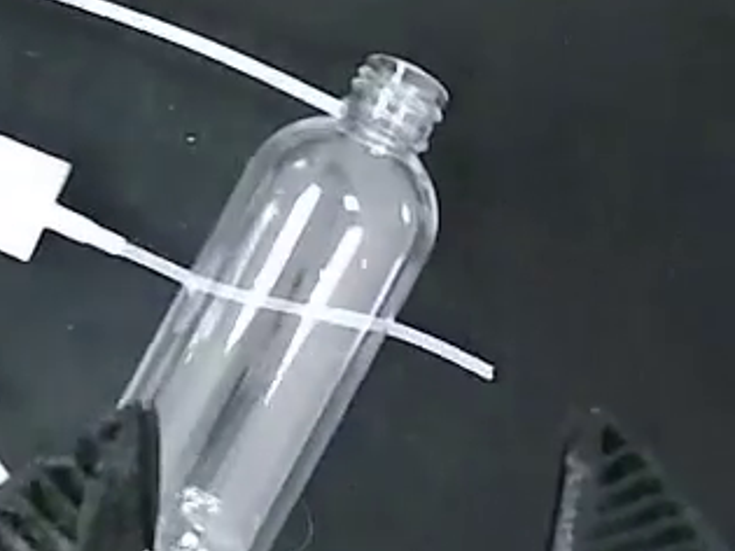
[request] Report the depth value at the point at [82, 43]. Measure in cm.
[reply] Approx. 22.8 centimeters.
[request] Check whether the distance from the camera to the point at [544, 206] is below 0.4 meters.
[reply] Yes.
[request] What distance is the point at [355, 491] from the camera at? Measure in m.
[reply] Approx. 0.240 meters.
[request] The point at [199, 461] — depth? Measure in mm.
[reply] Approx. 205 millimeters.
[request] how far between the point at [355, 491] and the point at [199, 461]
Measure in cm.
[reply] Approx. 4.8 centimeters.
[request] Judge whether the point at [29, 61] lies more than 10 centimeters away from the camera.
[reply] Yes.
